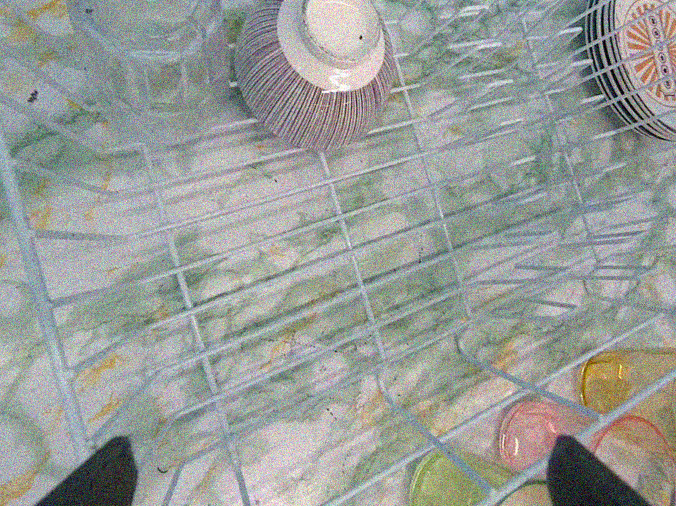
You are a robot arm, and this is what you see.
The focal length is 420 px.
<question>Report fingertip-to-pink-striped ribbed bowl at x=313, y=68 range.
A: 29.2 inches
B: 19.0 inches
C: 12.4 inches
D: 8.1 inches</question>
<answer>D</answer>
